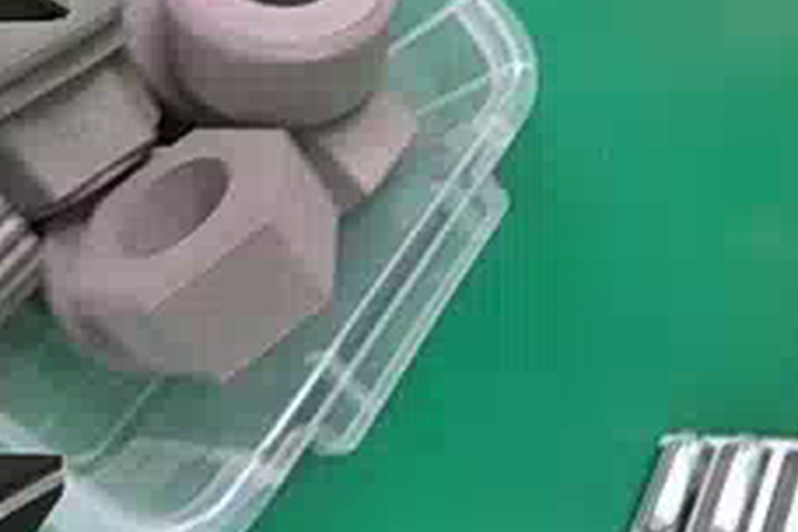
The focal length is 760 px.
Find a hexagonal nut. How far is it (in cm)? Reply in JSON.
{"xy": [204, 274], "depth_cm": 24.9}
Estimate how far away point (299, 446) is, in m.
0.256
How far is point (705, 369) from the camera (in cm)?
60.6
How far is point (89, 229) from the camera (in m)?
0.293
